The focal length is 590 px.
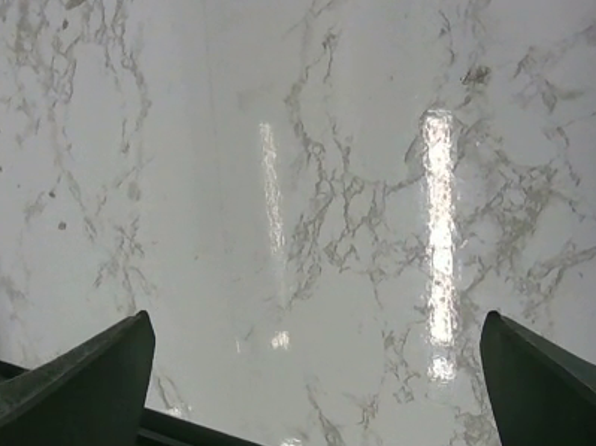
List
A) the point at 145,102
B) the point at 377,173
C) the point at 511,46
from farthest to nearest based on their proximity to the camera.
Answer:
the point at 145,102 > the point at 377,173 > the point at 511,46

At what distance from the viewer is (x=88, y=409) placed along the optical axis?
0.359 feet

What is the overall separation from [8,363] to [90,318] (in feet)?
0.509

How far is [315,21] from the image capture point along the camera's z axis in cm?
30.5

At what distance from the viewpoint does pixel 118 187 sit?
1.368 ft

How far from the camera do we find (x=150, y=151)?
0.392 meters

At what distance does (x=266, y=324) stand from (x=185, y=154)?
4.67 inches

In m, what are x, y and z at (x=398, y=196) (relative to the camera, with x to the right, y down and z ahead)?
(0.051, -0.014, 0.297)

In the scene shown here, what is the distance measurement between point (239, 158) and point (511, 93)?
16.1 cm

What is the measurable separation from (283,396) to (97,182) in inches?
8.02

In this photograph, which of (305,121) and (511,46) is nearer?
(511,46)

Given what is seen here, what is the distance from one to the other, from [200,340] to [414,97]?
221mm

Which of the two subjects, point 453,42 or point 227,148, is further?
point 227,148

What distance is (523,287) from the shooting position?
26.8 centimetres

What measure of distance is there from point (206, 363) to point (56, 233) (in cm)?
17.1

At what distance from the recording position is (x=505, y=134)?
261mm

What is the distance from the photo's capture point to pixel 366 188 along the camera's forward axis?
0.306 metres

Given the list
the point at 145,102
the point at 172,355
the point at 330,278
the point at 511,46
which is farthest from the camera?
the point at 172,355

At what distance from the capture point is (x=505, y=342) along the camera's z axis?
0.130 metres

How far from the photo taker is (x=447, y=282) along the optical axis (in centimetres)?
29.0

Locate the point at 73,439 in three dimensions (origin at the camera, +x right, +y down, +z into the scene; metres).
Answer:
(-0.040, 0.038, 0.103)

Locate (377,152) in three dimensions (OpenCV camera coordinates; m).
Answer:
(0.041, -0.036, 0.299)

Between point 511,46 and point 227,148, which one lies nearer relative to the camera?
point 511,46
